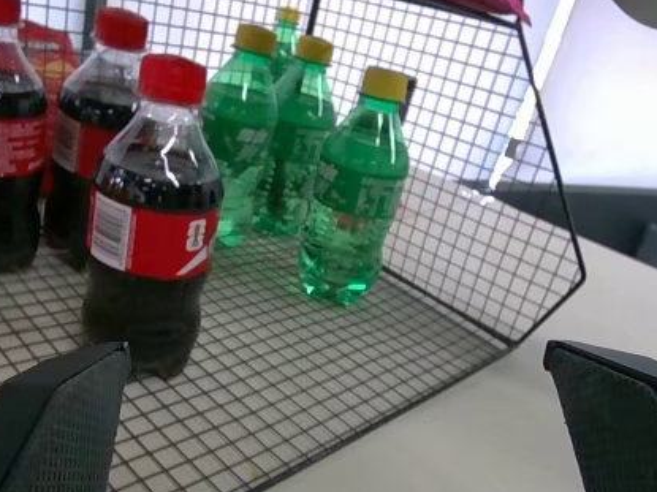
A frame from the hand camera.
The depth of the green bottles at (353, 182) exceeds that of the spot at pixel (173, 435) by 5.0 inches.
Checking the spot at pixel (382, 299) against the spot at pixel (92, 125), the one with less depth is the spot at pixel (92, 125).
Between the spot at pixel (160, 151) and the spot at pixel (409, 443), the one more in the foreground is the spot at pixel (160, 151).
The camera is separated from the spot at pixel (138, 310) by 11.2 inches.
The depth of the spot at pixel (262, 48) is 17.2 inches.
